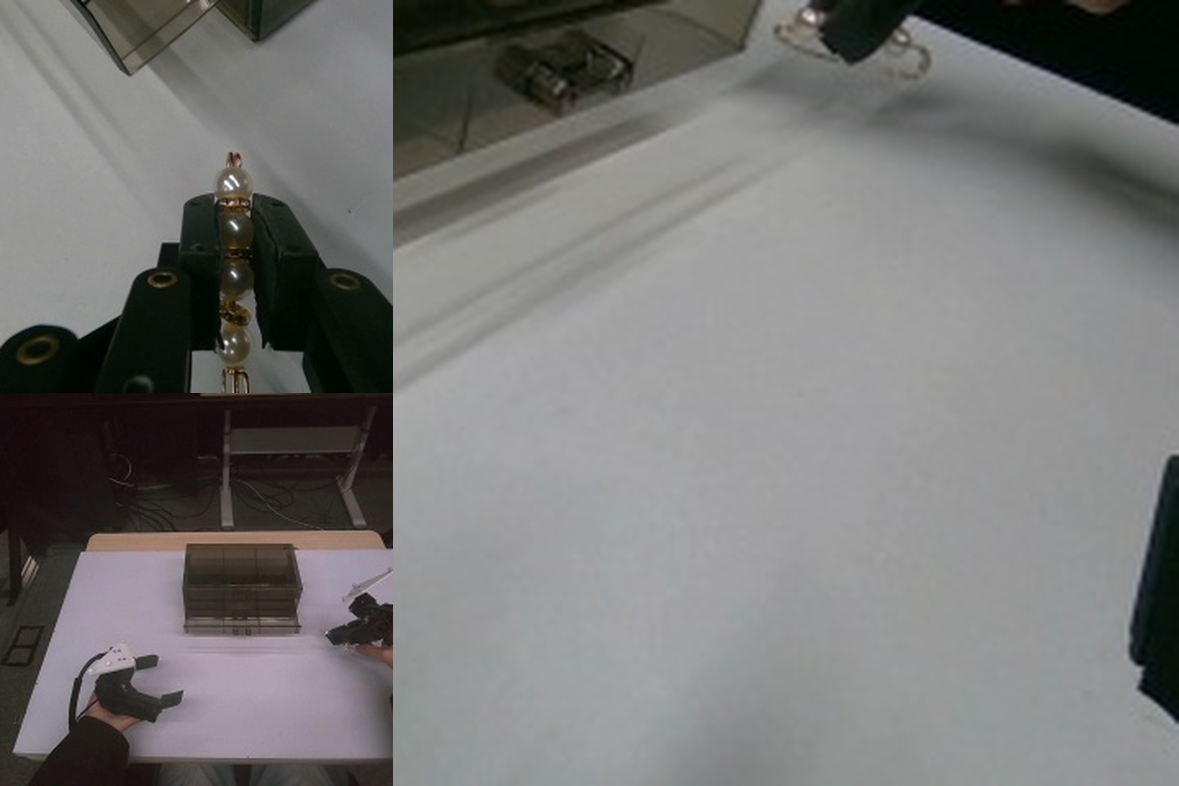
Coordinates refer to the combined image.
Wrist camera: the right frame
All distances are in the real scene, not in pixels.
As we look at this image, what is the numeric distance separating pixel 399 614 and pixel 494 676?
0.02 meters

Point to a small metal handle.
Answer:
(561,68)

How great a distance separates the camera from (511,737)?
0.470ft

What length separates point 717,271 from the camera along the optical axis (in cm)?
28.7

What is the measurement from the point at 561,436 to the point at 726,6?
0.16 meters

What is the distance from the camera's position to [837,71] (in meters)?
0.48

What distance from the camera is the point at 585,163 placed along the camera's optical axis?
313 mm

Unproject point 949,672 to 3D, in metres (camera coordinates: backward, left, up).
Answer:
(-0.193, -0.033, -0.058)

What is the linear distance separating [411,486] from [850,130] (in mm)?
302

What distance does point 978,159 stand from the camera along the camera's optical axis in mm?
447

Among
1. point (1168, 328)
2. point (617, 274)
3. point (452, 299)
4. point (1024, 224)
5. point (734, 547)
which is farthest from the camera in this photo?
point (1024, 224)

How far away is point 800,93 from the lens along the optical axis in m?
0.44

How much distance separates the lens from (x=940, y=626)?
20.2 centimetres

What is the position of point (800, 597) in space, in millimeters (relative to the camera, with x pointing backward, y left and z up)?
(-193, -2, -44)

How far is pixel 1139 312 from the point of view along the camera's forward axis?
1.207ft

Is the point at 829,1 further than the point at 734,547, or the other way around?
the point at 829,1

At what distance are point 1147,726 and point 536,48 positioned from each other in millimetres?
207

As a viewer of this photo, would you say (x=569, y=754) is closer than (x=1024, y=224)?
Yes
